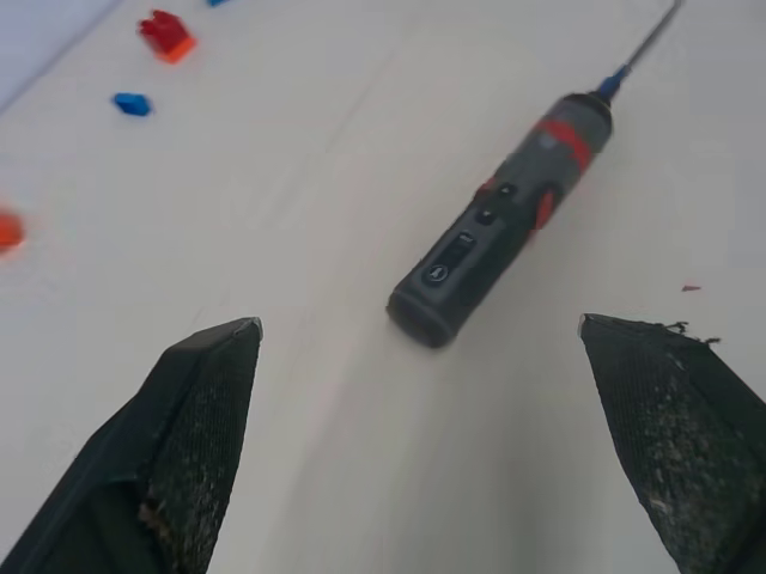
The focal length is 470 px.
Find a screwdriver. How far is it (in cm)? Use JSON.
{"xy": [439, 293], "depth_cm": 20.3}
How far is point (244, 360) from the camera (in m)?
0.092
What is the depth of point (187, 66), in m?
0.437
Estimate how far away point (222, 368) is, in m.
0.079
